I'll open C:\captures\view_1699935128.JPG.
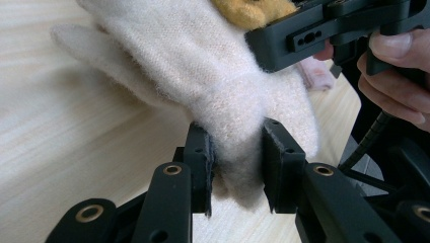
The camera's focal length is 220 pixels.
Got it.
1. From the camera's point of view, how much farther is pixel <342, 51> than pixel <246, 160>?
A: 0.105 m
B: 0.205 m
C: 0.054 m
C
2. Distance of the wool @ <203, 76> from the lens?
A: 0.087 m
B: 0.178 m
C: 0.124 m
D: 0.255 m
A
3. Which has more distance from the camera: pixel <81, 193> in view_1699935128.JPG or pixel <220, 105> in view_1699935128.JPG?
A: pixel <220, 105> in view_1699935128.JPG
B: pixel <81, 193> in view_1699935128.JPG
B
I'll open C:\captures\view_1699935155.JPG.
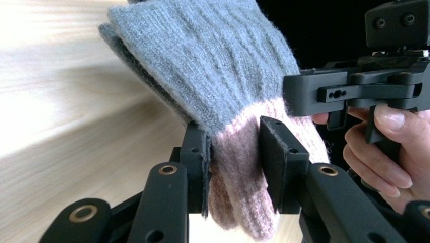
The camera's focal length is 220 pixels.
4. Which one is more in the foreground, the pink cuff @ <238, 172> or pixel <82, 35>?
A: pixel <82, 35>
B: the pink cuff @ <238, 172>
B
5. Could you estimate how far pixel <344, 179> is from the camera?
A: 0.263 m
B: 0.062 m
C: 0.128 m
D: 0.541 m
B
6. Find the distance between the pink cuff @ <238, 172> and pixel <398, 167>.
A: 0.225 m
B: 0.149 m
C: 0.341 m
B
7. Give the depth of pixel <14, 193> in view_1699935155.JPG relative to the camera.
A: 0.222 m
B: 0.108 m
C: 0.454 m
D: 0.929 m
B
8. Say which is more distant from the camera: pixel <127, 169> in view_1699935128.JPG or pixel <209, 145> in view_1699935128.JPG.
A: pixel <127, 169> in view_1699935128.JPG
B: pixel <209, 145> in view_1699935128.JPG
A
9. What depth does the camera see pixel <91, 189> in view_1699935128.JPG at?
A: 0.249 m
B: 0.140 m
B
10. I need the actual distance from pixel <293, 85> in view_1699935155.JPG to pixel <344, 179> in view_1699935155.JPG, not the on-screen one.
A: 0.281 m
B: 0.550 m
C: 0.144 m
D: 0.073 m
D
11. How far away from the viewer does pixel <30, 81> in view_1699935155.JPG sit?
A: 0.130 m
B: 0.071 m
A
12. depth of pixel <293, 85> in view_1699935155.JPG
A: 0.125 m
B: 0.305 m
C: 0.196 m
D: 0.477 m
A
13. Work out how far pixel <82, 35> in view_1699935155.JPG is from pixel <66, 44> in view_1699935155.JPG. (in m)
0.015 m
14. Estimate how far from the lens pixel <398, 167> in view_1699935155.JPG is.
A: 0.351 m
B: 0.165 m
B
